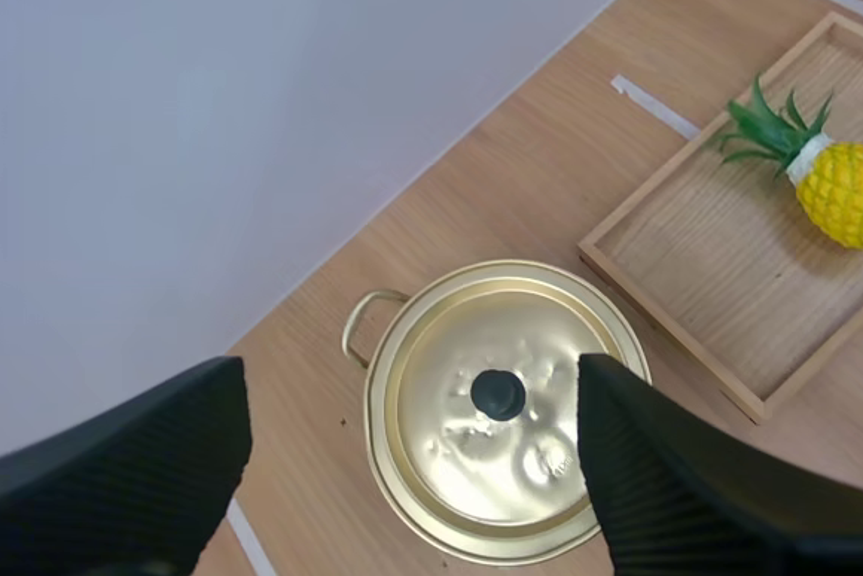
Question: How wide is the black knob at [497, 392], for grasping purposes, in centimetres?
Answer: 3.1 cm.

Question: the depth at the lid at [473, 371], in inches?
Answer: 13.4 in.

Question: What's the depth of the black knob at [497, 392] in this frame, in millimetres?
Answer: 308 mm.

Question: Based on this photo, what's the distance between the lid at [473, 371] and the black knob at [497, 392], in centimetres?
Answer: 3.5 cm.

